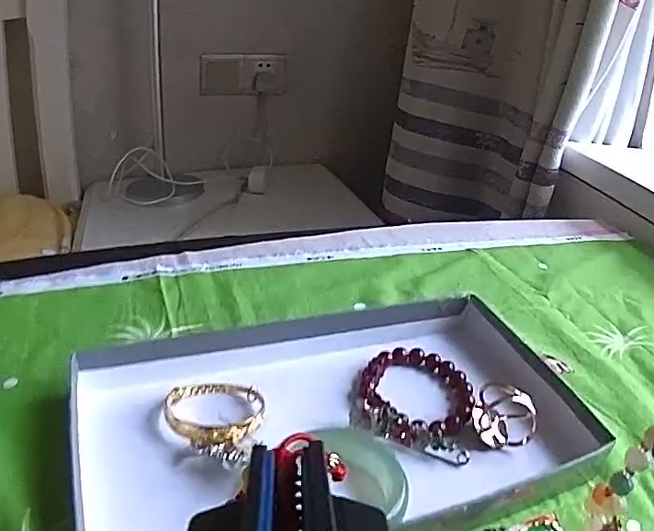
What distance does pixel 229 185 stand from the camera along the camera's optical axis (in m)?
1.090

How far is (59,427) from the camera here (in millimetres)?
307

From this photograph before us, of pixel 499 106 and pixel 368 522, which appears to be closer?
pixel 368 522

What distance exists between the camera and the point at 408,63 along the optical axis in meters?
0.981

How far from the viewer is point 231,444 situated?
0.975ft

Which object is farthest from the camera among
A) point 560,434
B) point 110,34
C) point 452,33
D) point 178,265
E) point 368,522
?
point 110,34

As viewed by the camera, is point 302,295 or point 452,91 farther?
point 452,91

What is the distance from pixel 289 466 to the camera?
0.392 ft

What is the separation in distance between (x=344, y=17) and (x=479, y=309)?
2.965ft

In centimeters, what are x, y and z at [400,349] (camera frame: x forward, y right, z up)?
(38.7, 5.1, -5.7)

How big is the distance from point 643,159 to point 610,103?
0.102 m

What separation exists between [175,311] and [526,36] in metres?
0.725

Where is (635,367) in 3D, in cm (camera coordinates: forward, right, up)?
(41.1, 25.4, -7.7)

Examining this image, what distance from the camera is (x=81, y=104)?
3.340 feet

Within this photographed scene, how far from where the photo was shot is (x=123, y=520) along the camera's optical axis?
0.252 m

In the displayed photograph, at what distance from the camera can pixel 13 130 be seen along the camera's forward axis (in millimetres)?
973

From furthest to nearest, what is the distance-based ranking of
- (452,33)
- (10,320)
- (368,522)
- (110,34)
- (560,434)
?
(110,34)
(452,33)
(10,320)
(560,434)
(368,522)

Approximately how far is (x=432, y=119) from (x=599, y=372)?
0.646 metres

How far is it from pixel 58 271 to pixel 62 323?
0.089m

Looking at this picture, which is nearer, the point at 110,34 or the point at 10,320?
the point at 10,320

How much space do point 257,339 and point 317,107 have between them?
915mm

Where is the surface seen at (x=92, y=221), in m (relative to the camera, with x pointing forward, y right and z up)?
(0.926, -0.405, 0.082)

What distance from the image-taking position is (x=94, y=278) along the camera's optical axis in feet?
1.531
